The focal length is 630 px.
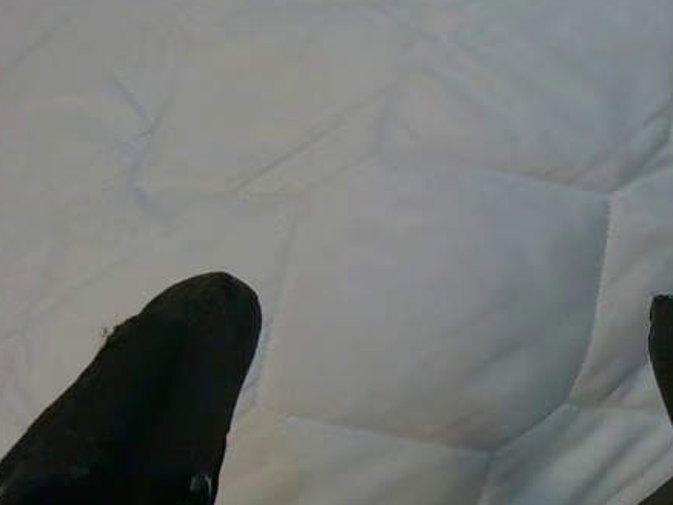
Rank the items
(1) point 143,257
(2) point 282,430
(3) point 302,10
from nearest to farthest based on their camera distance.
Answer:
(2) point 282,430 → (1) point 143,257 → (3) point 302,10

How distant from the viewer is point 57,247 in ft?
1.001

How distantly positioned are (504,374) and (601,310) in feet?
0.146

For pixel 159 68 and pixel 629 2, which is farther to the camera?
pixel 159 68

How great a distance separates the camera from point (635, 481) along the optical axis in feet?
0.772

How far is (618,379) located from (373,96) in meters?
0.153

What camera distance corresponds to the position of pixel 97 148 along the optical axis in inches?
12.97

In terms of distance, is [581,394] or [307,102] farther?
[307,102]

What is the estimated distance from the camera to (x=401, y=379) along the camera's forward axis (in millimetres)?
226

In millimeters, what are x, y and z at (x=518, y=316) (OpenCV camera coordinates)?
(67, 24, 226)

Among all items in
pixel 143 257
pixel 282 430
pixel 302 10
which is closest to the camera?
pixel 282 430

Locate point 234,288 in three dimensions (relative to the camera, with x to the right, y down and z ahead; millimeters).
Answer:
(-15, 6, 98)

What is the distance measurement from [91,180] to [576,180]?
0.226m

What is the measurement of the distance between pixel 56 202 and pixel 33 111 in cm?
8.0

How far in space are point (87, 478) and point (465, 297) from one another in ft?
0.596

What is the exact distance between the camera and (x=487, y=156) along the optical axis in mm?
242

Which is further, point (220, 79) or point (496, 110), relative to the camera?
point (220, 79)

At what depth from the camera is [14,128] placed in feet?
1.215

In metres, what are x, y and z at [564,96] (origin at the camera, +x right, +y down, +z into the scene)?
(0.090, -0.062, 0.243)

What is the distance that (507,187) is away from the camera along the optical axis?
23.6 cm

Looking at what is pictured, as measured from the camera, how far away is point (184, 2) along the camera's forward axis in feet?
1.192

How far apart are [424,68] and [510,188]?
0.069m

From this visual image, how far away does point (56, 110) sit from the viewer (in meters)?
0.363
